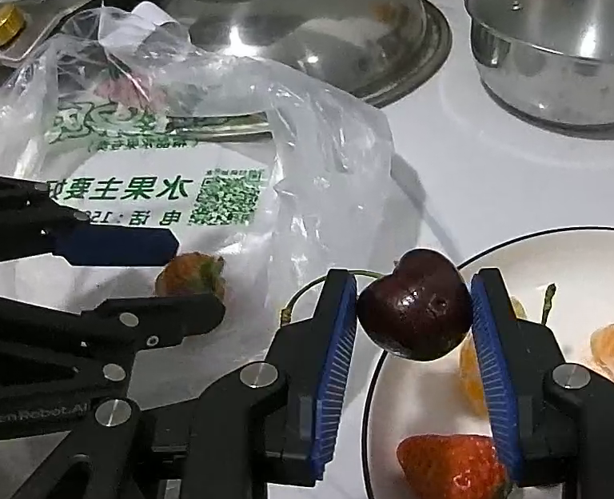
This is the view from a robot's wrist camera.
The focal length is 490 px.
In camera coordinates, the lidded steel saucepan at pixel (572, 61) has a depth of 24.1 centimeters.
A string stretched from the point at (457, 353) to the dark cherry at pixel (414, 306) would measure 9.0 centimeters.
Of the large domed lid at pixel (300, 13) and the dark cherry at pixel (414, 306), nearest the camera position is the dark cherry.
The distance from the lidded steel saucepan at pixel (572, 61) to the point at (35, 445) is 34.5 centimeters.
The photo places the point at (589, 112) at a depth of 26.6 centimeters.
